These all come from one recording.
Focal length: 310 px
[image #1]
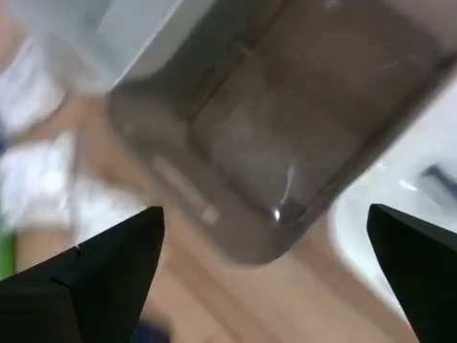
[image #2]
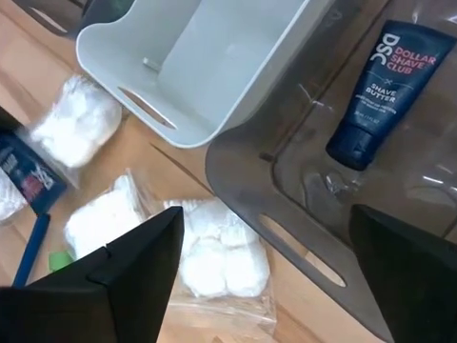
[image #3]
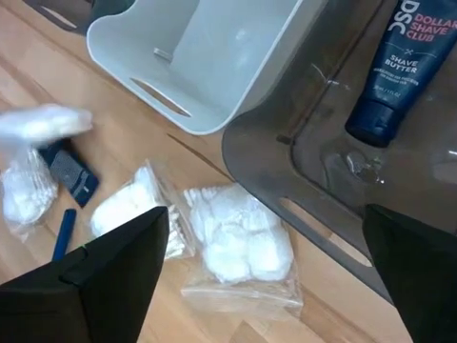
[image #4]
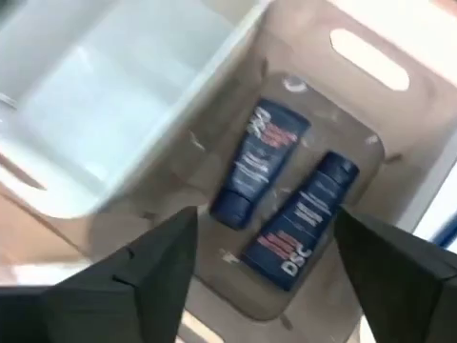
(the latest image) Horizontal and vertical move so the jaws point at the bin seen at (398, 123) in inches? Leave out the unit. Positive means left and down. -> -4.0, -0.3
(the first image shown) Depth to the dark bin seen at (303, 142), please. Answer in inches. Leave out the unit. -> 9.1
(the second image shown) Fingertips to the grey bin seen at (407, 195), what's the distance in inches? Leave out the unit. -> 5.2
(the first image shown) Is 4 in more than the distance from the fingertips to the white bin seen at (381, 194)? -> no
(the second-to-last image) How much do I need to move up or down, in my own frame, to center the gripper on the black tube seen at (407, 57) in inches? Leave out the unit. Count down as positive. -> -2.1
